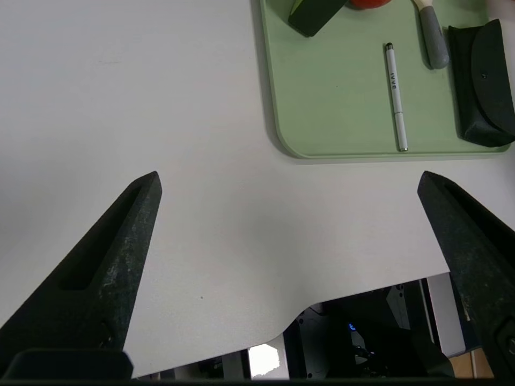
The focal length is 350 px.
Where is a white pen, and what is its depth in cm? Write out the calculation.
Position in the image: (389, 46)
Endpoints: (388, 43), (403, 151)
Size in pixels = √((403 − 388)² + (151 − 43)²) = 109 px
True size ≈ 13.6 cm
Distance from the camera = focal length × true size / size in pixels = 350 × 13.6 / 109 = 43.7 cm
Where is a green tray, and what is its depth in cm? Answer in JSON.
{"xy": [327, 67], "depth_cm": 38.6}
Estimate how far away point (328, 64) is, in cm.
38.7
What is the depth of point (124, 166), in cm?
28.8
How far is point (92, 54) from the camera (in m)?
0.29
